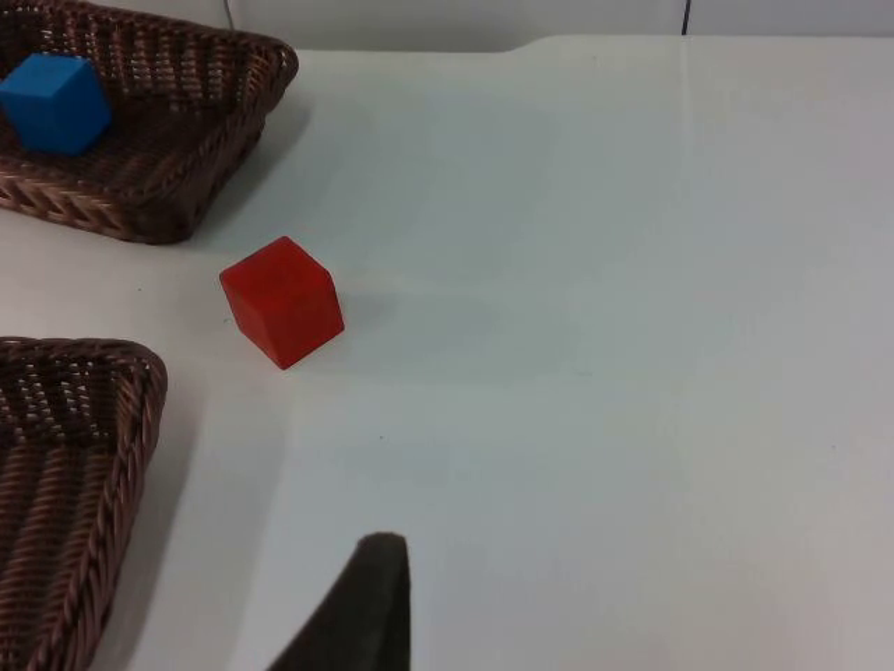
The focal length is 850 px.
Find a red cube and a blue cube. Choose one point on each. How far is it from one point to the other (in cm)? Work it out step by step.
Red cube: pixel (281, 292), depth: about 48.5 cm
Blue cube: pixel (53, 104), depth: about 59.8 cm
Difference across the image: about 22.7 cm
Depth difference = 59.8 - 48.5 = 11.3 cm
Straight-line distance = sqrt(difference across the image^2 + depth difference^2) = sqrt(22.7^2 + 11.3^2) = 25.4 cm
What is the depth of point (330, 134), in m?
0.66
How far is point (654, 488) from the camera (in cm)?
43.9
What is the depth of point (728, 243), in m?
0.55
